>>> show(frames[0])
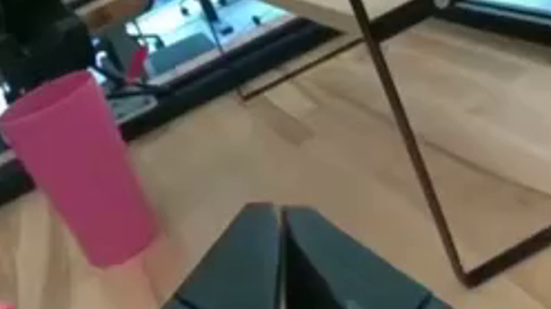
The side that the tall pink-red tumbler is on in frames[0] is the left.
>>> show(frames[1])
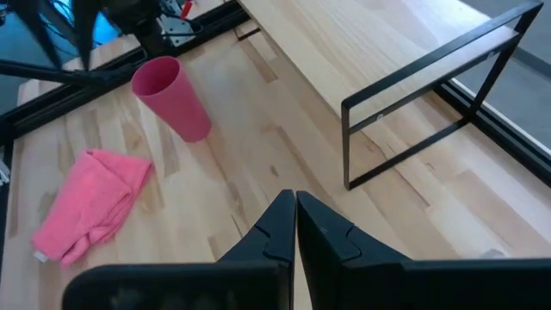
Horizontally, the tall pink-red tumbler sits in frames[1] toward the left.
